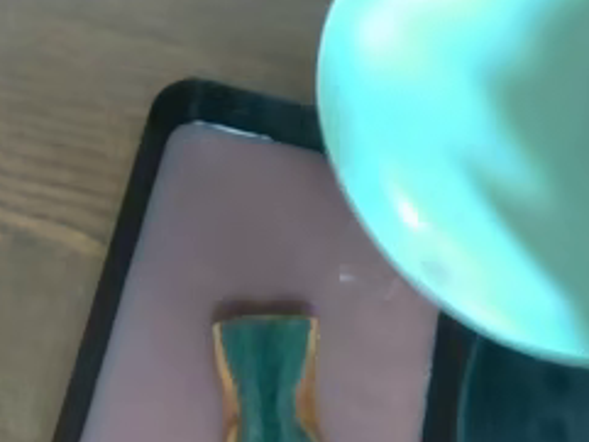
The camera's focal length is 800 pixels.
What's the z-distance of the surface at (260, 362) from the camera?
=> Approx. 40.7 cm
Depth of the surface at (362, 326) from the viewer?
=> Approx. 43.6 cm
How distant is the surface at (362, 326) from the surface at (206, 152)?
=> Approx. 13.3 cm
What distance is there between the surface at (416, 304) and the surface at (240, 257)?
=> Approx. 10.2 cm
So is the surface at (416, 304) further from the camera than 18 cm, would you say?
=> Yes
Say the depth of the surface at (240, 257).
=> Approx. 44.2 cm
